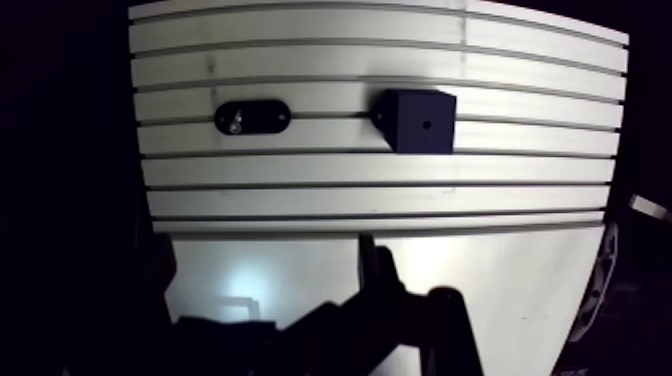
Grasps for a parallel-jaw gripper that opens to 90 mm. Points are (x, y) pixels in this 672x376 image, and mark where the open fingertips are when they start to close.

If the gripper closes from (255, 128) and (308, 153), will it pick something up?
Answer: No

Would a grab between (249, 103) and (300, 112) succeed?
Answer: No

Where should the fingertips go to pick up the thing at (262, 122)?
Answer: [[218, 113], [272, 137]]

